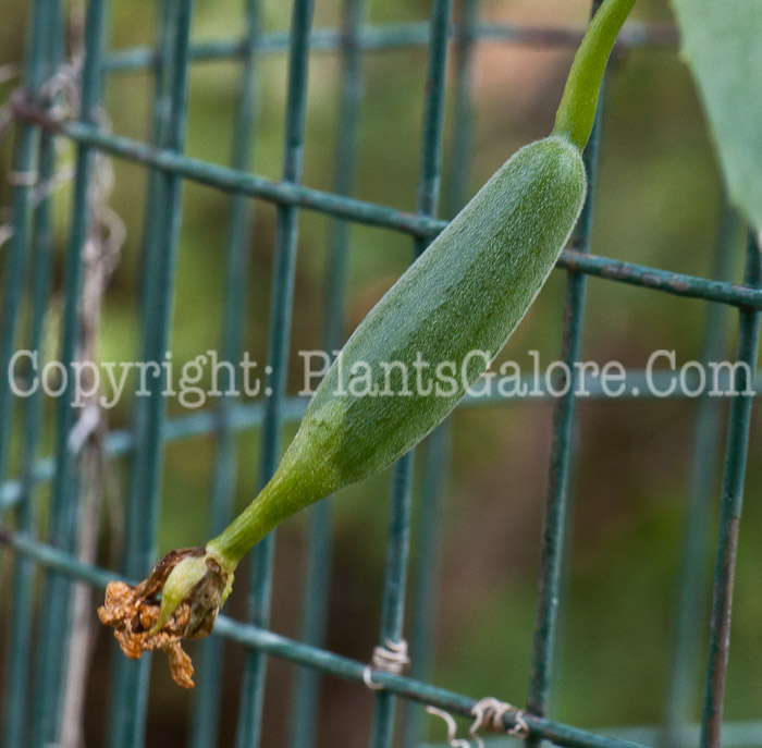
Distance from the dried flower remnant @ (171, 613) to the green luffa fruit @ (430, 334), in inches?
Approx. 3.0 in.
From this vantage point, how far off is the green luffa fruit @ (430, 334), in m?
Approx. 0.348 m.
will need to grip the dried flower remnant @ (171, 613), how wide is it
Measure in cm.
Approx. 2.3 cm.
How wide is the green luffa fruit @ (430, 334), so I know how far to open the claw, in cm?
Approx. 2.5 cm.
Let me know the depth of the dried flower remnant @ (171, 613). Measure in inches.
Approx. 13.6 in.
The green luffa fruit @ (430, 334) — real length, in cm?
Approx. 10.7 cm.
